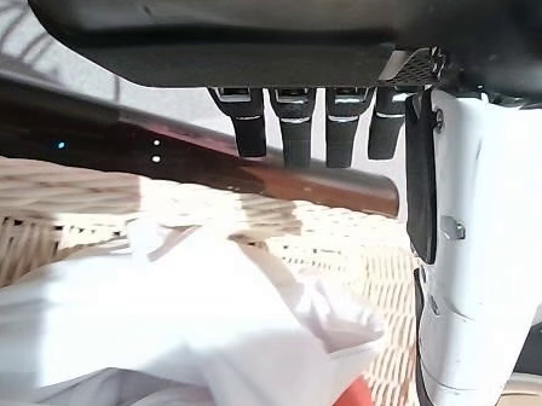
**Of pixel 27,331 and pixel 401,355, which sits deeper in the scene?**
Pixel 401,355

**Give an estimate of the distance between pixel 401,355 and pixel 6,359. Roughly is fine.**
238 mm

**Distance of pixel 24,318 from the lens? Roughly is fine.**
160 mm

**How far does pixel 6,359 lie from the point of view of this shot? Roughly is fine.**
155 mm

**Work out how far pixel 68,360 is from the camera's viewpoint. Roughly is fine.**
159 mm

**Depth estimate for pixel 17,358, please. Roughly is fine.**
156 mm

